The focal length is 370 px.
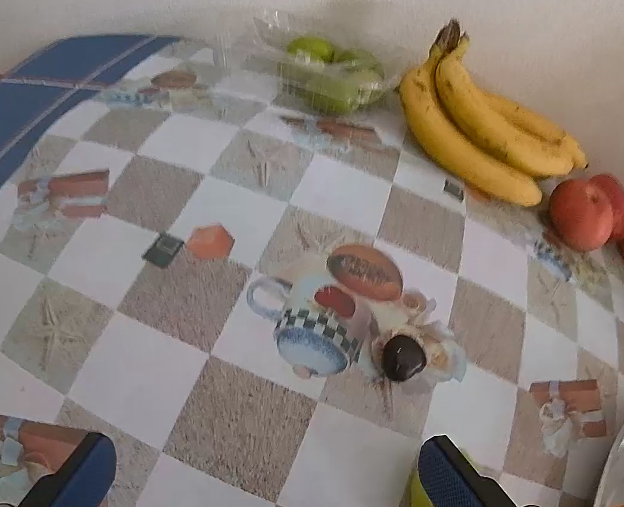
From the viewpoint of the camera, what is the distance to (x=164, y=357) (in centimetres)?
18.6

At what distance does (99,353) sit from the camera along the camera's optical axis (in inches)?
7.06

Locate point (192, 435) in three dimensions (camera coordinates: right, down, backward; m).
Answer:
(-0.061, 0.093, -0.165)

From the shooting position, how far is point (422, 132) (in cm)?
31.2

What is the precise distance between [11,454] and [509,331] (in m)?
0.34

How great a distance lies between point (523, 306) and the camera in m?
0.25

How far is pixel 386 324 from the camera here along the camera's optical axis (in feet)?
0.73

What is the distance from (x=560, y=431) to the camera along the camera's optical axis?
0.657 feet

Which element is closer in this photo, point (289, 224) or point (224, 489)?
point (224, 489)

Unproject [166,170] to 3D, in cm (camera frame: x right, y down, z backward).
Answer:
(-10.9, -6.8, -26.2)

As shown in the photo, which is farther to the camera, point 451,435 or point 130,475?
point 451,435

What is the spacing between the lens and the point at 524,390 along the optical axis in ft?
0.70

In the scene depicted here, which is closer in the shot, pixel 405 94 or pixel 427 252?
pixel 427 252

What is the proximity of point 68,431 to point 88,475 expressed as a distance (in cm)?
11.6

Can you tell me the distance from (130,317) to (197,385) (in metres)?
0.06

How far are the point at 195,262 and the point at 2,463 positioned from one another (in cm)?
17.8

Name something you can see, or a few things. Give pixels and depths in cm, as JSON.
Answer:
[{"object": "dark fruit", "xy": [404, 359], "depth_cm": 19.1}, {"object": "bananas", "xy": [478, 129], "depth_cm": 29.1}]

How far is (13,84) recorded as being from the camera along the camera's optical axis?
35.0 centimetres
